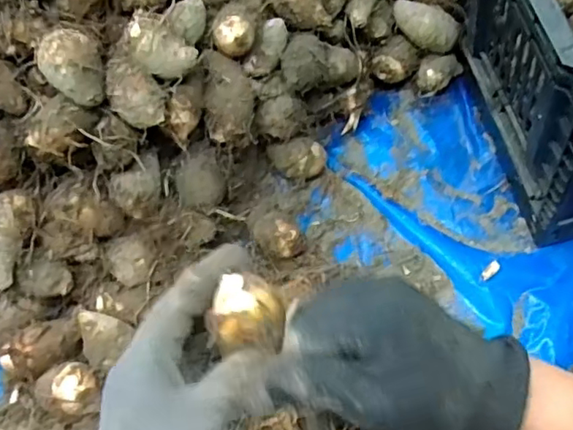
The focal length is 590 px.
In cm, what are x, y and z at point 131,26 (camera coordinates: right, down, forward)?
(-11.8, -14.4, 45.4)

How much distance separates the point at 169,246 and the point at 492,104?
336 millimetres

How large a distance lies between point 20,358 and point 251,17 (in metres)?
0.345

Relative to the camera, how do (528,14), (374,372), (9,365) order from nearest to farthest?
1. (374,372)
2. (528,14)
3. (9,365)

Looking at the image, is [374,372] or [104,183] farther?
[104,183]

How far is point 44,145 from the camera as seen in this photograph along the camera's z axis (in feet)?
1.449

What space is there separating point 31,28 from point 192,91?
0.130 m

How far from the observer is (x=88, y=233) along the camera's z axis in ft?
1.575

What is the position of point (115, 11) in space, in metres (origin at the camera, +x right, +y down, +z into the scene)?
(-0.140, -0.167, 0.485)

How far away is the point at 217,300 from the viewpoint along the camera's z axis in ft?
0.992

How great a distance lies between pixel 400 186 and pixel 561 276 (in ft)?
0.559

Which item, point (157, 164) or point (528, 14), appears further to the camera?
point (157, 164)

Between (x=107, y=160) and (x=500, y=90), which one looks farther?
(x=500, y=90)

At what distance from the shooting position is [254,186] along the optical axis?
1.893 feet

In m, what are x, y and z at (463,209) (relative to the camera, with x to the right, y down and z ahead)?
(0.172, -0.005, 0.567)

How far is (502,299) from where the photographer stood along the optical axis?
1.705 feet

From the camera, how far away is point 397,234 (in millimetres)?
558

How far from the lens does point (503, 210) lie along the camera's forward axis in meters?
0.561

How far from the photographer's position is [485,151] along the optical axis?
59.1cm

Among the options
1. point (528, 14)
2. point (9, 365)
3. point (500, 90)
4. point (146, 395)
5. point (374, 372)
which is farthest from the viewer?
point (500, 90)

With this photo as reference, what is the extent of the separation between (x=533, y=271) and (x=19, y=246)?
0.446m

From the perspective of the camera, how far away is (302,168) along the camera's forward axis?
0.568 metres

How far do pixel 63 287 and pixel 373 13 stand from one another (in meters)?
0.389
